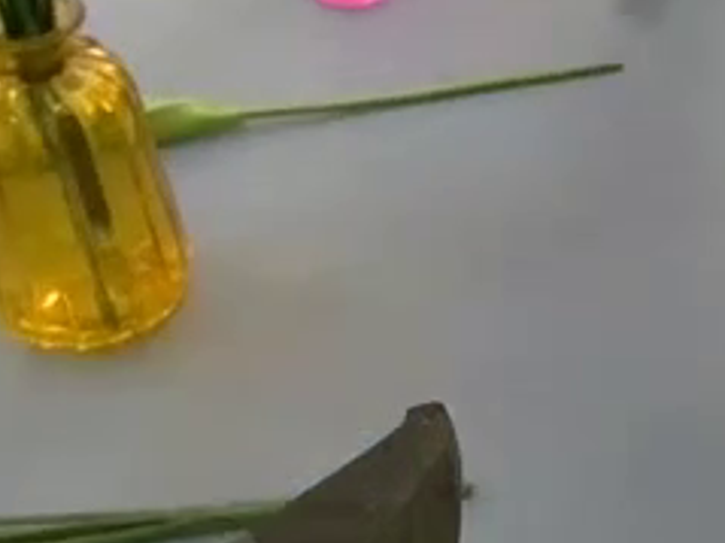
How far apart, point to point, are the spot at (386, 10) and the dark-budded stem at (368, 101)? 0.079 meters
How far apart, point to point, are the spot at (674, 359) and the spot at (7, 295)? 0.220 meters
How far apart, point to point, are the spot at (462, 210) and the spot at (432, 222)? 0.015 meters
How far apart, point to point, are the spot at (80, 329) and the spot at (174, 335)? 0.030 meters
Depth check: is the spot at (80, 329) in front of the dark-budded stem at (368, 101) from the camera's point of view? yes
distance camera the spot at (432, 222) 0.389 meters
